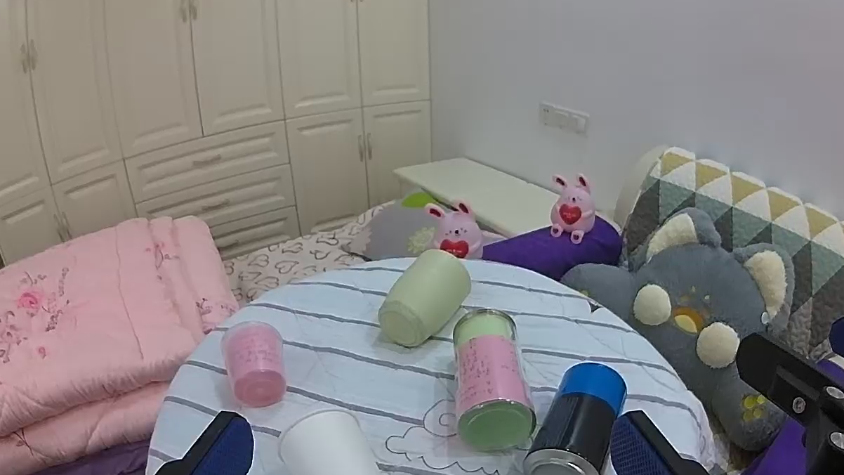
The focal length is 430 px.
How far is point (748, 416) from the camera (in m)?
0.610
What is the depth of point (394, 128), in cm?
214.8
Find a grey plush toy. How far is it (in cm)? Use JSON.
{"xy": [693, 295], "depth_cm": 79.0}
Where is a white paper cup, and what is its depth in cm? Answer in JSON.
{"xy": [326, 454], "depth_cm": 28.8}
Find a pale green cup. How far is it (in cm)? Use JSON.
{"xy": [432, 289], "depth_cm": 47.9}
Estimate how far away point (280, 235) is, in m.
2.078
